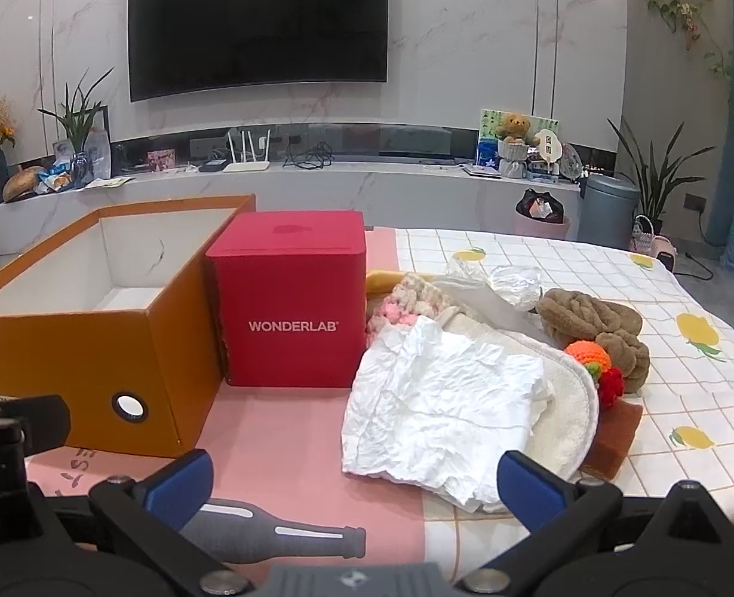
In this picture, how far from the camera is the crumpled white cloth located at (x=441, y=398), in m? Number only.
0.29
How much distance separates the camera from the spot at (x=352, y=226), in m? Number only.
0.36
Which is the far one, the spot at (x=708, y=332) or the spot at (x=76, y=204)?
spot at (x=76, y=204)
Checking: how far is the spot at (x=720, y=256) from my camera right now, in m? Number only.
2.11
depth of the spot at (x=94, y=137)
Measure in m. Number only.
1.92
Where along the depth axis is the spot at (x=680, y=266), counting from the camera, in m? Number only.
1.94
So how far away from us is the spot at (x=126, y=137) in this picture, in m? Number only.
1.97
